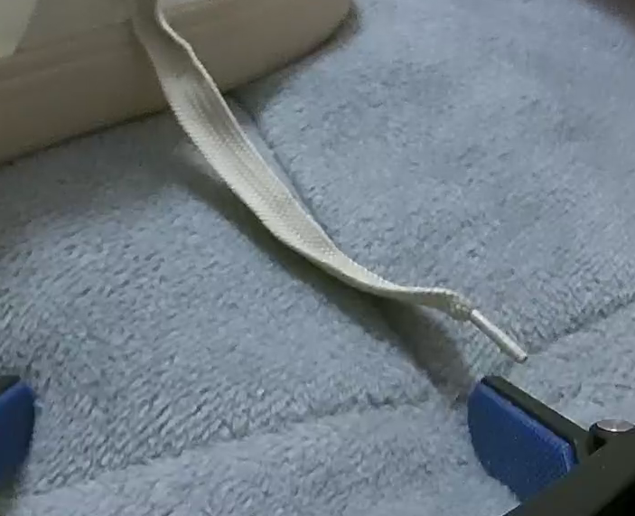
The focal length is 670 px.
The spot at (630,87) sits 0.253 m from the camera.
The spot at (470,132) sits 0.219 m from the camera.
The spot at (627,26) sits 0.293 m from the camera.
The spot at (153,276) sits 0.164 m from the camera.
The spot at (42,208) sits 0.176 m from the camera.
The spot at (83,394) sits 0.139 m from the camera.
